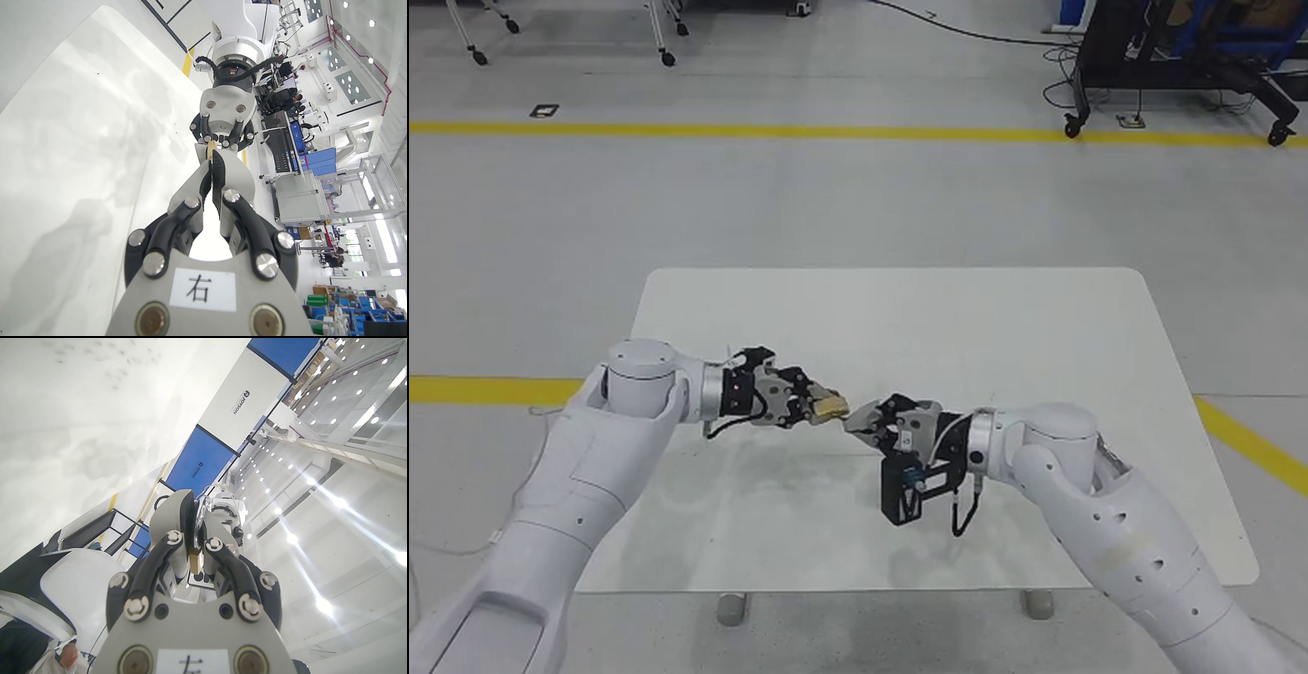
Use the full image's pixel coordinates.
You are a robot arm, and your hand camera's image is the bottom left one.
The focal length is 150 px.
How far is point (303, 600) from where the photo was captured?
6.42 m

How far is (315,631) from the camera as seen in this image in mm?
5601

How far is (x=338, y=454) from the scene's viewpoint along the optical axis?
7063mm

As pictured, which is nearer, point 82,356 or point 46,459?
point 82,356

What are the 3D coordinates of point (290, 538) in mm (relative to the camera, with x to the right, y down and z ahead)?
(4993, 1704, 7986)

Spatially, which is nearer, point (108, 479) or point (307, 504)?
point (108, 479)

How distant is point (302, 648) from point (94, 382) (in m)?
9.31

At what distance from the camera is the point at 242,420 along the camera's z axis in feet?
8.64

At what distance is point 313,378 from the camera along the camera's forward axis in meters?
8.86

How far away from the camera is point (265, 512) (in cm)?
986.0

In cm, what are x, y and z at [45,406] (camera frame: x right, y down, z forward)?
(-12.1, -7.9, 10.9)

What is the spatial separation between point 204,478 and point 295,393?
37.008 ft

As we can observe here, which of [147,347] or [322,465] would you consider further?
[322,465]

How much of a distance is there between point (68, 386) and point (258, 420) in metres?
3.04

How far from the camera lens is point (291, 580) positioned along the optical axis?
23.485ft

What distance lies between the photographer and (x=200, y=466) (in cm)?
321.0

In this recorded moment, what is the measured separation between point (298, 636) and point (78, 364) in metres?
9.28
